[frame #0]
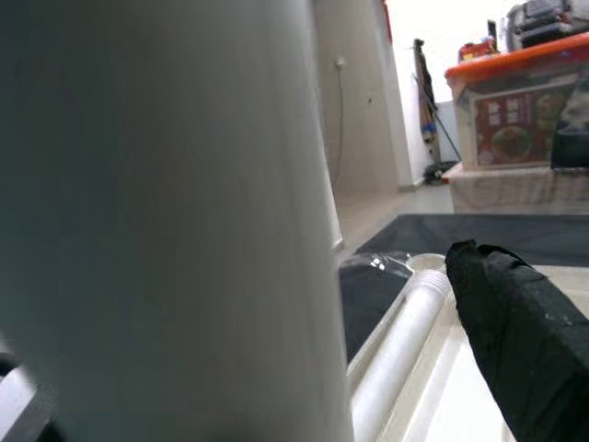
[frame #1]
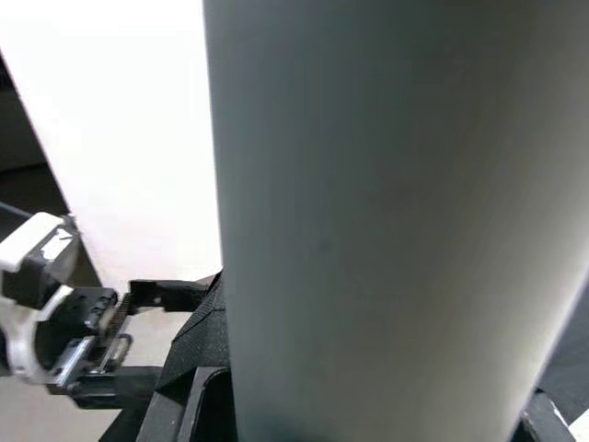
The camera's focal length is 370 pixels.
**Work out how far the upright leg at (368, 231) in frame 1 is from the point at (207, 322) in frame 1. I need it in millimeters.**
~42 mm

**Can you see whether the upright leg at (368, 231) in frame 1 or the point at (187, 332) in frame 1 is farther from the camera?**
the point at (187, 332) in frame 1

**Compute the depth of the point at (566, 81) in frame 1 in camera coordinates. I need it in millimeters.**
~39 mm

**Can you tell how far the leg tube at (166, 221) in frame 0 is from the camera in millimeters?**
~57 mm

